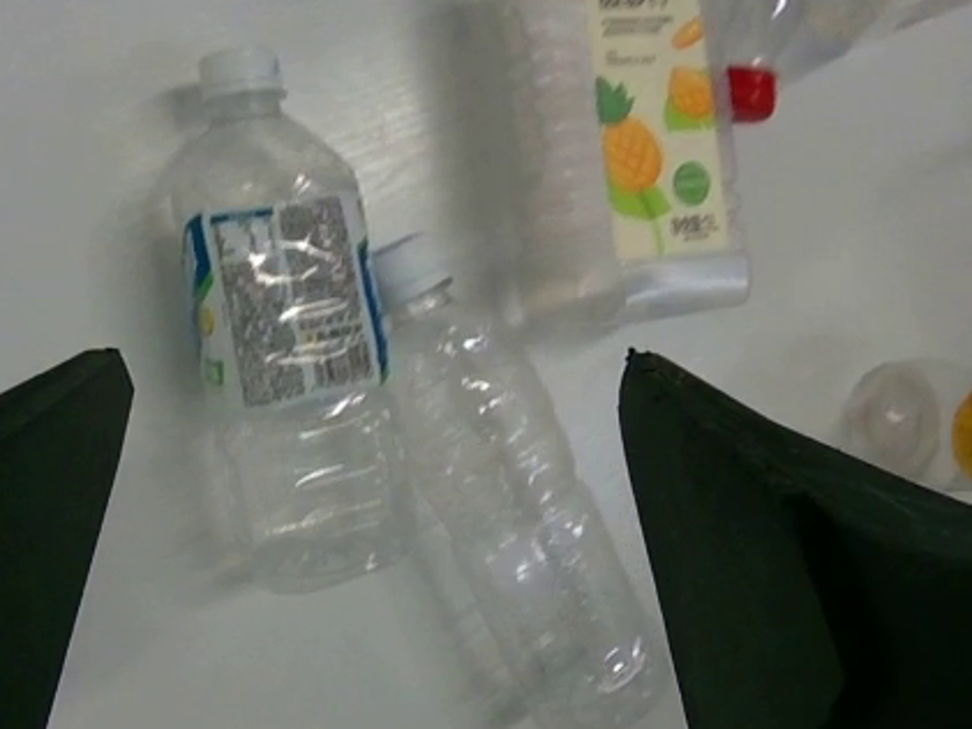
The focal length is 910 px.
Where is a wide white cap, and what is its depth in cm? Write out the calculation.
Position in the image: (250, 65)
Edge pixels: (202, 76), (280, 66)
Size in pixels = √((280 - 202)² + (76 - 66)²) = 79 px
Actual size ≈ 2.9 cm
Distance from the camera = focal length × actual size / size in pixels = 910 × 2.9 / 79 = 33.4 cm
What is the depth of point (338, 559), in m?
0.319
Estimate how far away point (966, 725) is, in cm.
6.1
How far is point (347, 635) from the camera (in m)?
0.376
